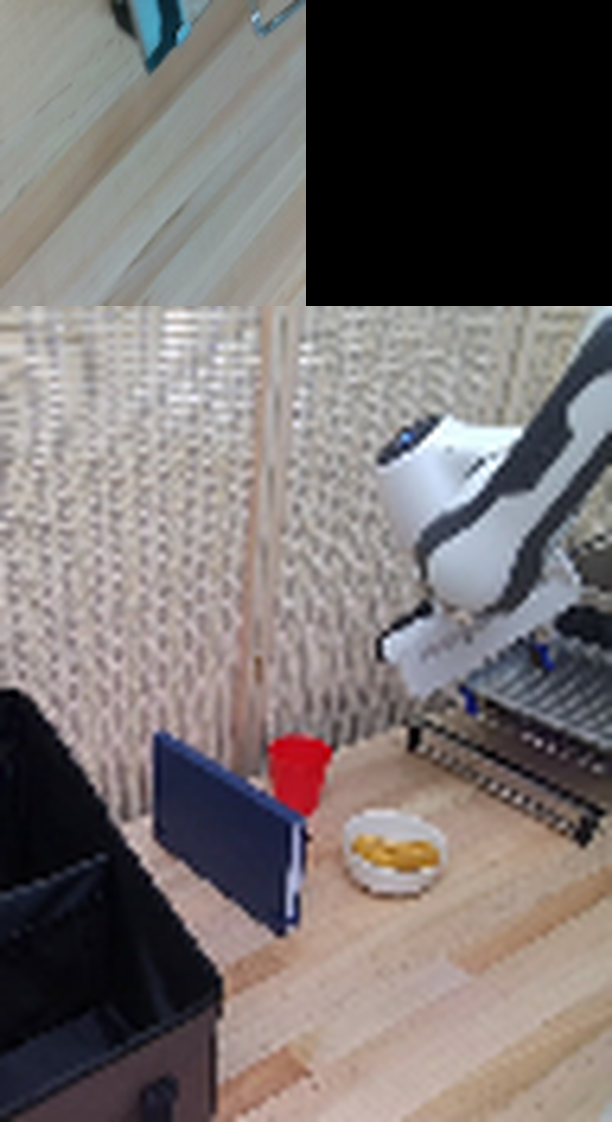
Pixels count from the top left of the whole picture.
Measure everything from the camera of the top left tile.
**Question:** distance from camera to the spot at pixel (304, 106)?
**Answer:** around 434 millimetres

**Question:** Distance, the spot at pixel (109, 224) to the spot at pixel (293, 73)?
**Answer:** around 195 millimetres

**Question:** Ranking the spot at pixel (66, 117) and the spot at pixel (109, 224) by distance from the camera, which comes out farther?
**Answer:** the spot at pixel (109, 224)

